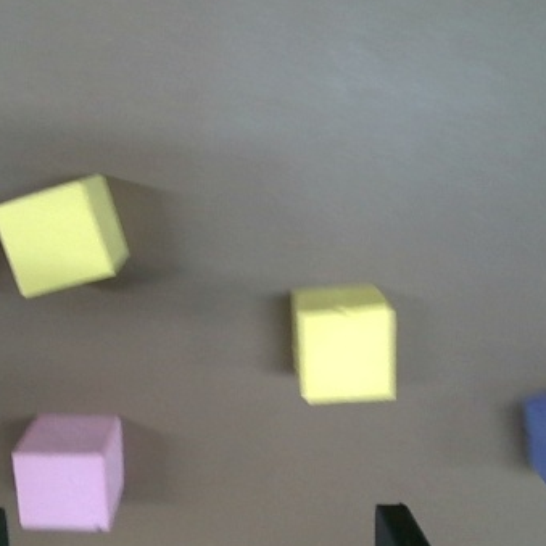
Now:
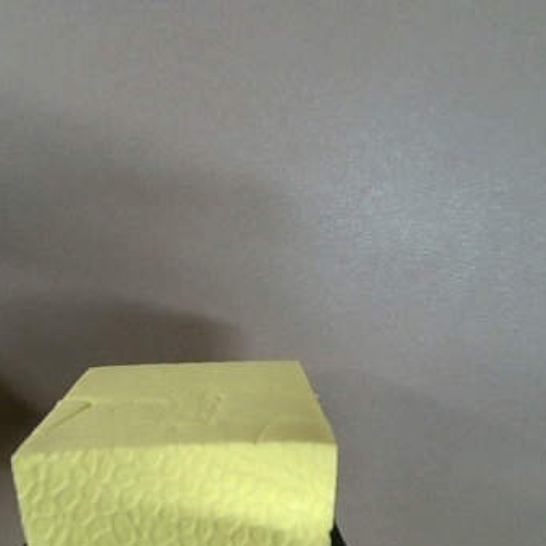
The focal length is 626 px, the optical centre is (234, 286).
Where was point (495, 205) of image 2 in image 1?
[219, 53]
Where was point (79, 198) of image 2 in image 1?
[10, 99]
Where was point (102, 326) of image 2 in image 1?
[38, 162]
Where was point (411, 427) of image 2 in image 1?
[207, 181]
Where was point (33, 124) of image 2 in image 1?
out of view
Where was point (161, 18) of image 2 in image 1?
out of view
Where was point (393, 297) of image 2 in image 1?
[179, 114]
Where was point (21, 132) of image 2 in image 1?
out of view
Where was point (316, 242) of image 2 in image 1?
[133, 94]
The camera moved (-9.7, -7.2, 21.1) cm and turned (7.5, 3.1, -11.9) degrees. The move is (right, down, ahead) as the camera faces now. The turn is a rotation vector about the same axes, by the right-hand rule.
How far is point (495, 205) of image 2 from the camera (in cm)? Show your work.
In image 1: (219, 53)
Lens distortion: small
Corrected for the turn = (219, 53) rotated by (-7.5, -3.1, 11.9) degrees = (225, 140)
Parallax in x = 225 − 495 = -270 px
Pixels from centre = 225 − 234 = -9 px
Depth = (focal length × move right − pixels from centre × move ahead) / parallax = (626 × (-9.7) − (-9) × 21.1) / (-270) = (-6072.2 − (-189.9)) / (-270) = -5882.3 / (-270) = 21.8 cm
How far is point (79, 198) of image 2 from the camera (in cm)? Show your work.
In image 1: (10, 99)
Lens distortion: small
Corrected for the turn = (10, 99) rotated by (-7.5, -3.1, 11.9) degrees = (14, 138)
Parallax in x = 14 − 79 = -65 px
Pixels from centre = 14 − 234 = -220 px
Depth = (focal length × move right − pixels from centre × move ahead) / parallax = (626 × (-9.7) − (-220) × 21.1) / (-65) = (-6072.2 − (-4642)) / (-65) = -1430.2 / (-65) = 22.0 cm
